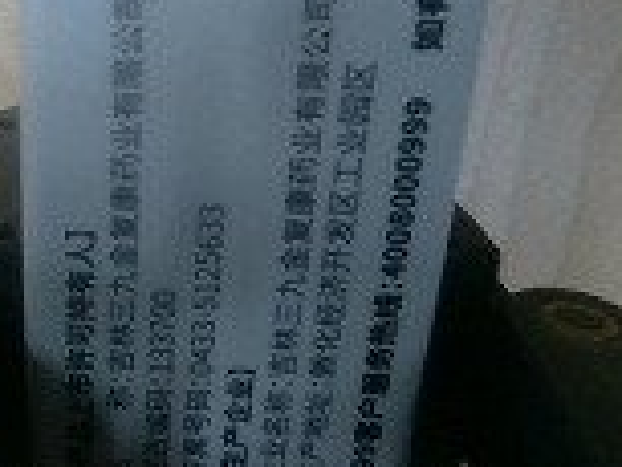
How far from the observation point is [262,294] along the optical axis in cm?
7.2

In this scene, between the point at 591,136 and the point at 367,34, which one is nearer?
the point at 367,34

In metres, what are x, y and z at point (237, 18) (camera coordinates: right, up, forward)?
(-0.005, 0.015, 0.061)

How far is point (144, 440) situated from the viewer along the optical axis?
77 mm

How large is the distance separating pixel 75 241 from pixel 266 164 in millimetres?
16

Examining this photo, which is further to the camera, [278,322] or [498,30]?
[498,30]

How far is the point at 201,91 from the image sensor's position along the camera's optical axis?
0.06 metres

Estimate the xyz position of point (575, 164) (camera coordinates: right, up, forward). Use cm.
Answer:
(4.7, 1.4, 18.0)

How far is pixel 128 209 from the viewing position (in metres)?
0.07

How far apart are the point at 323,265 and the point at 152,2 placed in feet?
0.08

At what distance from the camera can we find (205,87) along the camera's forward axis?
6.3 centimetres

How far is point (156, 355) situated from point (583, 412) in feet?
0.10

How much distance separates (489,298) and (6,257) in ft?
0.14

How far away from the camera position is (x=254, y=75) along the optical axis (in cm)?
6.3

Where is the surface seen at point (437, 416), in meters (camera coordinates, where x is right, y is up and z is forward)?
(0.011, -0.016, 0.087)

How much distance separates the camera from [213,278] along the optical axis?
0.07m

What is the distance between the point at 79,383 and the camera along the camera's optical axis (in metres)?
0.07

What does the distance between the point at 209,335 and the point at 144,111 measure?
2.0 cm

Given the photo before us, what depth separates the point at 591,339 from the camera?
0.08 m

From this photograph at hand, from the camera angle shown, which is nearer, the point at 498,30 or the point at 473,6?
the point at 473,6
